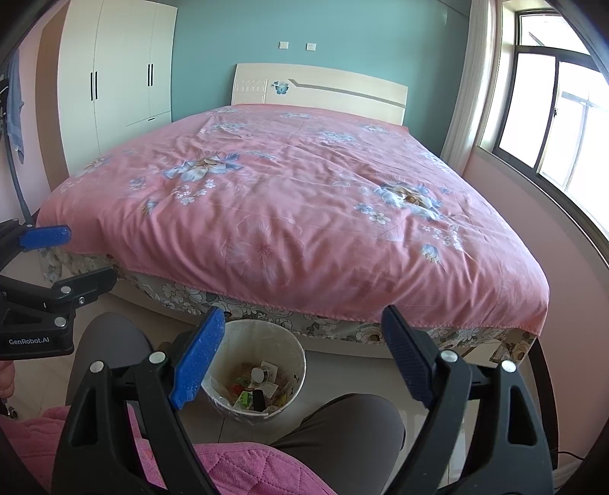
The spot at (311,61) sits 179.3 centimetres from the camera.
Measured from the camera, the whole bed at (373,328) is 50.4 centimetres away.
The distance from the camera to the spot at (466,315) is 42.2 centimetres.
